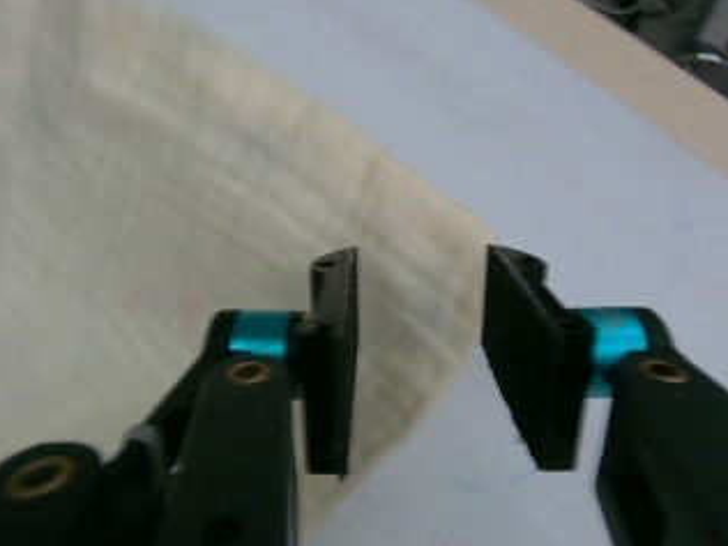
Q1. Depth to the spot at pixel [91, 494], please.
A1. ~0.052m.

Q2. farther from camera: the spot at pixel [42, 316] or the spot at pixel [238, 385]?
A2. The spot at pixel [42, 316].

Q3. how far away is the spot at pixel [367, 67] from the camera in this shot
A3. ~0.252m.

Q4. Quick sanity check: the spot at pixel [487, 429] more than 0.3m out from the camera?
A4. Nope.

Q5. How far does the spot at pixel [146, 40] lie from the point of view of this shot?
A5. ~0.247m.

